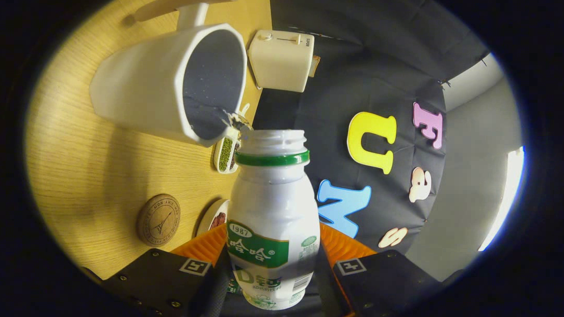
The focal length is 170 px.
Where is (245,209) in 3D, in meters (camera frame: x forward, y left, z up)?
(0.080, 0.018, -0.030)

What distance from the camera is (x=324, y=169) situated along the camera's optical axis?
74.4cm

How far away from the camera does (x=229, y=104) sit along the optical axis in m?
0.105

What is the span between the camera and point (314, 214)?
0.089m

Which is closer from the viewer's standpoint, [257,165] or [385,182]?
[257,165]

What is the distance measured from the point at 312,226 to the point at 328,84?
2.806 ft

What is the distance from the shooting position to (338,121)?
759 millimetres

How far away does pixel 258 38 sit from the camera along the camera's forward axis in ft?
1.020

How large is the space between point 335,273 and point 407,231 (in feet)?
3.826

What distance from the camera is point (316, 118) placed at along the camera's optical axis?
0.751 meters

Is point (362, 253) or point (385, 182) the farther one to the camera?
point (385, 182)

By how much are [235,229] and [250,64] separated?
471 mm

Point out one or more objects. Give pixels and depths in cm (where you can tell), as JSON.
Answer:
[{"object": "round cork coaster", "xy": [159, 220], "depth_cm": 15.1}, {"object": "wooden table", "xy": [84, 168]}, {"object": "white cup", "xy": [167, 83], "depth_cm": 4.1}, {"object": "cream toaster", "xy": [281, 59], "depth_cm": 33.5}, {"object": "white plastic bottle", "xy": [272, 206], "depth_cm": 7.8}]

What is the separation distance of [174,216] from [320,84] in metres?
0.845

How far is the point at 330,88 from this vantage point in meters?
0.764

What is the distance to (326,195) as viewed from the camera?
0.739 m

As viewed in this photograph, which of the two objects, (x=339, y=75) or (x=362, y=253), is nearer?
(x=362, y=253)

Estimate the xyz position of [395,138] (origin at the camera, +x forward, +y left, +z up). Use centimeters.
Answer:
(78.5, -63.2, 12.4)
